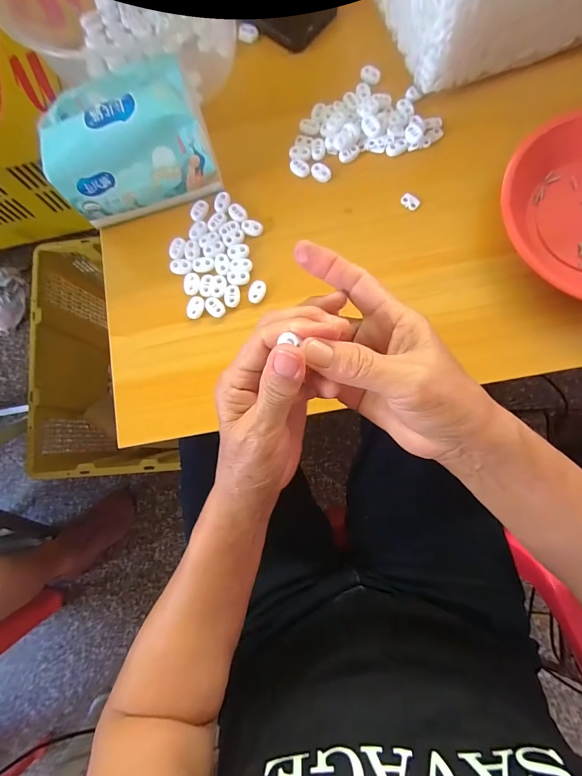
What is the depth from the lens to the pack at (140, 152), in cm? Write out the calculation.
Edges: (41, 169), (202, 115)
Physical size across the view: about 15.9 cm
Apparent size = sqrt((202 - 41)^2 + (169 - 115)^2) = 170 px
Focal length: about 330 px
Distance = focal length * physical size / apparent size = 330 * 15.9 / 170 = 30.9 cm
